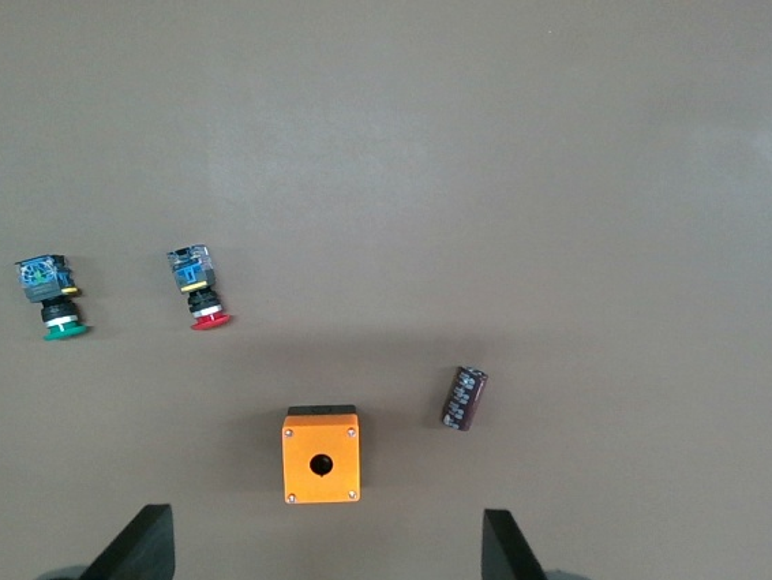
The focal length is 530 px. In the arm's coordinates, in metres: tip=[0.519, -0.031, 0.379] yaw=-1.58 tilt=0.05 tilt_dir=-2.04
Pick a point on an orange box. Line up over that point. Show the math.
Orange box: at (319, 436)
Going straight down, the gripper lands at: (335, 336)
Offset right in the image ≈ -0.017 m
Offset up in the image ≈ -0.086 m
Image right, in the arm's axes = (cos(yaw), sin(yaw)) = (cos(-1.58), sin(-1.58)) = (-0.009, -1.000)
Image up, in the arm's axes = (-sin(yaw), cos(yaw)) = (1.000, -0.009)
Move = offset right * image right + offset up * image up = -0.017 * (-0.009, -1.000) + (-0.086) * (1.000, -0.009) = (-0.086, 0.018) m
Target = tip + move = (0.519, -0.031) + (-0.086, 0.018) = (0.433, -0.013) m
Distance to move = sqrt((-0.086)^2 + 0.018^2) = 0.088 m
Lined up to begin with (within 0.02 m)? 0.088 >= 0.02, so no
